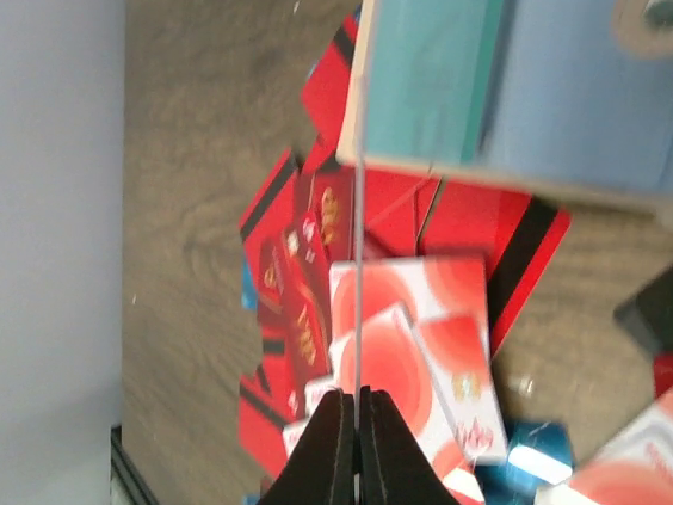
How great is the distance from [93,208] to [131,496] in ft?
1.210

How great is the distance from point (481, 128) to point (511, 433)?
0.113m

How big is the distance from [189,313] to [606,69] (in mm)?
371

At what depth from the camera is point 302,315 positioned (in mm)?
260

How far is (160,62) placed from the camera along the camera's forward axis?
1.520 ft

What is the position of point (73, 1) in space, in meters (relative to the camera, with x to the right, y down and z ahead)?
(-0.325, -0.310, 0.577)

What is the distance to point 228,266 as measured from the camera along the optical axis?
354 millimetres

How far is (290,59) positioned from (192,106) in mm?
154

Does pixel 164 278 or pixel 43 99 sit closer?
pixel 164 278

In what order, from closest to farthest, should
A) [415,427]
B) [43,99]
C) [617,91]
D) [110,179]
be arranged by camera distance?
1. [617,91]
2. [415,427]
3. [43,99]
4. [110,179]

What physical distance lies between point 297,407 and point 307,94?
180mm

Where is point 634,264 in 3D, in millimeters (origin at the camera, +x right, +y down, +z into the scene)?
(90, 4, 138)

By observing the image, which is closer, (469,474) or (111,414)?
(469,474)

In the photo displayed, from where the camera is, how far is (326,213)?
0.243 meters

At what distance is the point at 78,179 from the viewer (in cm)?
60.4

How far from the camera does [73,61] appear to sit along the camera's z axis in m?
0.584

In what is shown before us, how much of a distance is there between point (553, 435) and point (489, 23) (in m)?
0.146

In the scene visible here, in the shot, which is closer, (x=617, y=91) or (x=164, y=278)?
(x=617, y=91)

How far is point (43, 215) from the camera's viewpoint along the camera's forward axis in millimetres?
586

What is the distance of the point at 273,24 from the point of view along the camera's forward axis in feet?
0.970

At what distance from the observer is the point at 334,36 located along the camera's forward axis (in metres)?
0.246

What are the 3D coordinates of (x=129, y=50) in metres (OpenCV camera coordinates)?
(-0.243, -0.237, 0.548)

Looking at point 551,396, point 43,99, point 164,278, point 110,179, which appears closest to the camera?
point 551,396
